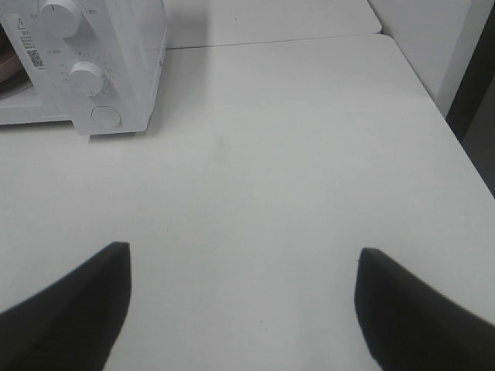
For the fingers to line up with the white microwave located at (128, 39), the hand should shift 13.9 cm to the left.
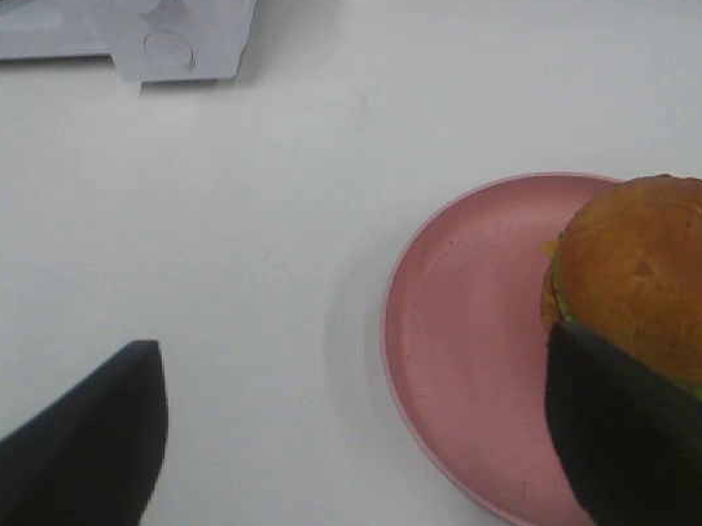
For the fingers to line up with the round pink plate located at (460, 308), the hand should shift 6.7 cm to the right.
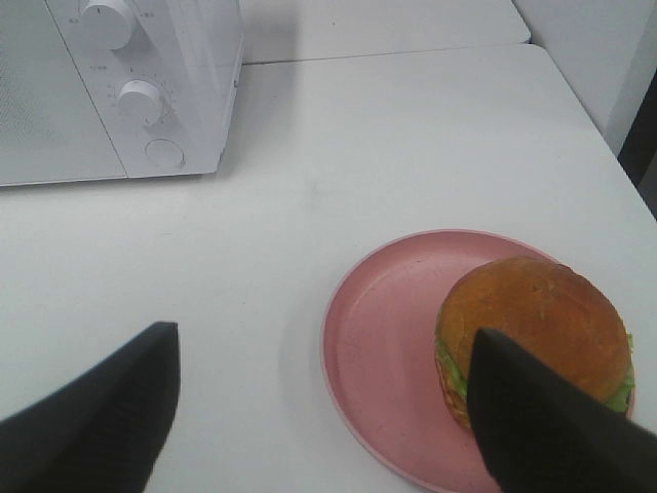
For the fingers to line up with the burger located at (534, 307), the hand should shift 11.3 cm to the right.
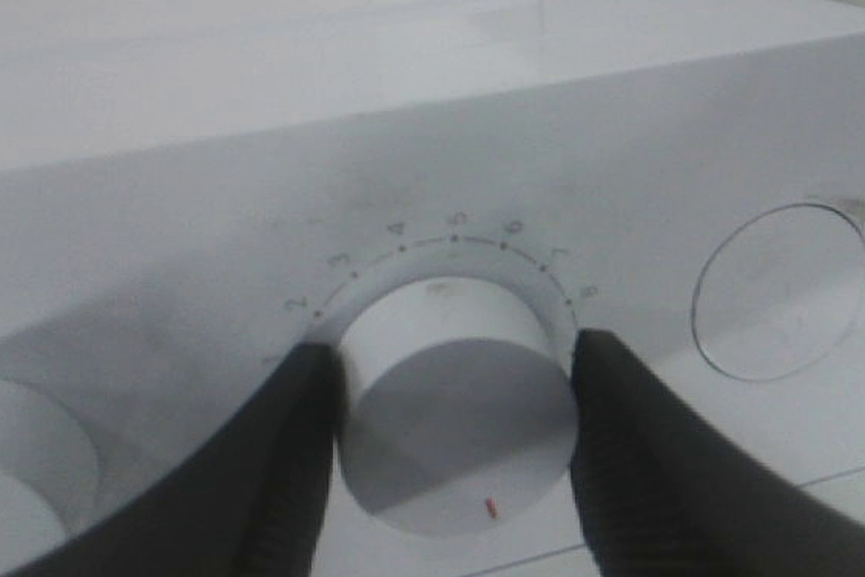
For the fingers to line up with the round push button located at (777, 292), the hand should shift 5.6 cm to the right.
